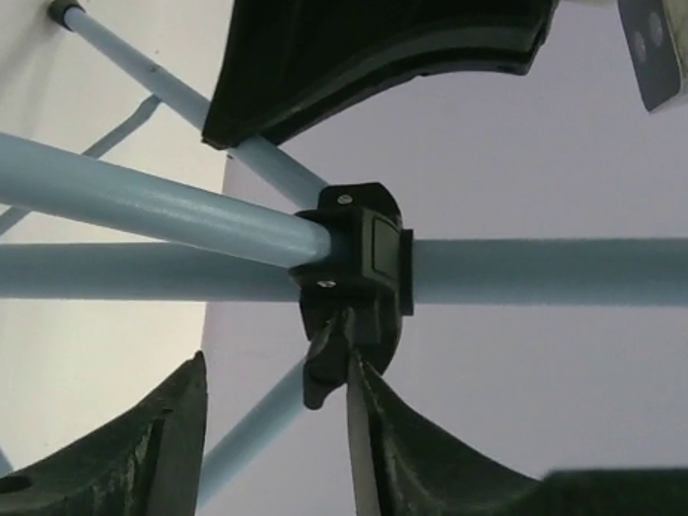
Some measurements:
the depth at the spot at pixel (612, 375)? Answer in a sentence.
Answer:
The z-distance from the camera to the spot at pixel (612, 375) is 584 mm.
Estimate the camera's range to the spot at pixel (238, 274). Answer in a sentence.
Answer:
From where the picture was taken, the spot at pixel (238, 274) is about 169 mm away.
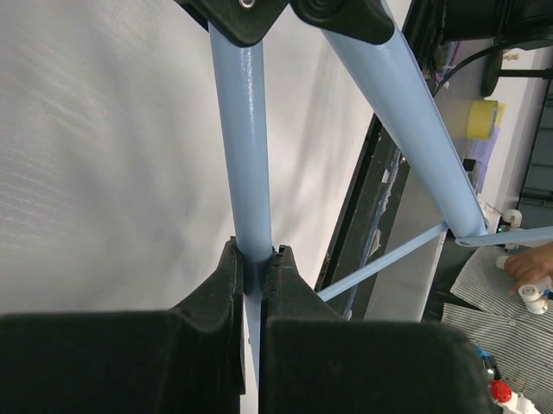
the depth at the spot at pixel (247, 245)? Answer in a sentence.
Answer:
The z-distance from the camera to the spot at pixel (247, 245) is 120 mm.
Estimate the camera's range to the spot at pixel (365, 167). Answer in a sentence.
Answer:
From where the picture was taken, the spot at pixel (365, 167) is about 347 mm away.
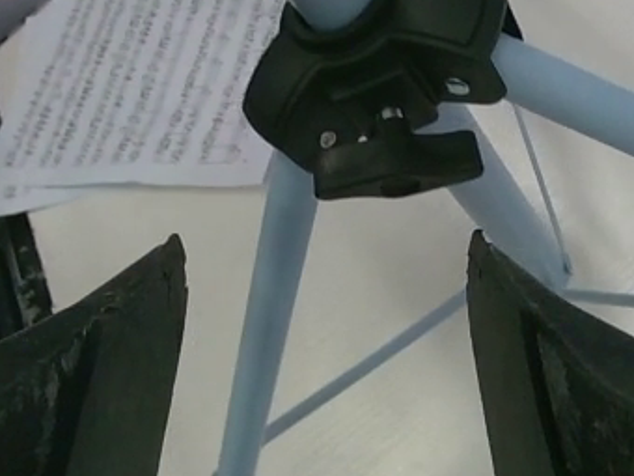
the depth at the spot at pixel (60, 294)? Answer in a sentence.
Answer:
The z-distance from the camera to the spot at pixel (60, 294) is 518 mm.
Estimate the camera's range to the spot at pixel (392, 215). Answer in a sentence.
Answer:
From where the picture was taken, the spot at pixel (392, 215) is about 407 mm away.
